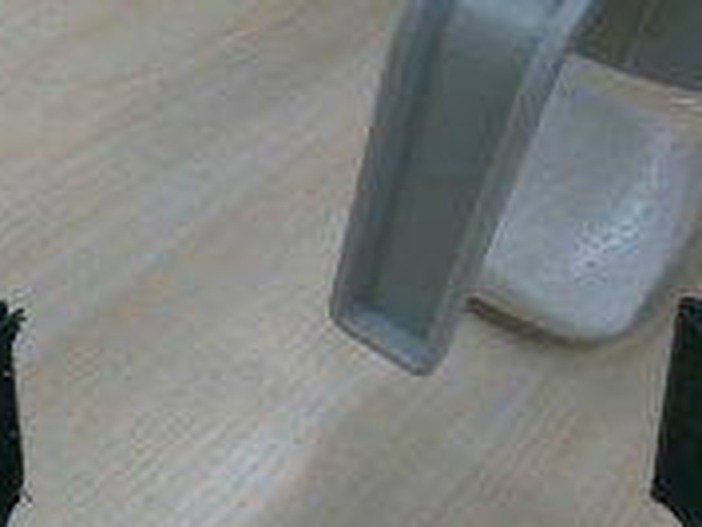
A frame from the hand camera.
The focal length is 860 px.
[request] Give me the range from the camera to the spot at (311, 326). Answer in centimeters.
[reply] 18.6 cm.
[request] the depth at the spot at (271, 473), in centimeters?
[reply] 16.2 cm.
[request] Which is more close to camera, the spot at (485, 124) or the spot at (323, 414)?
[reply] The spot at (485, 124).
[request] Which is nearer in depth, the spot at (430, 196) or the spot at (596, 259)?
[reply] The spot at (430, 196).
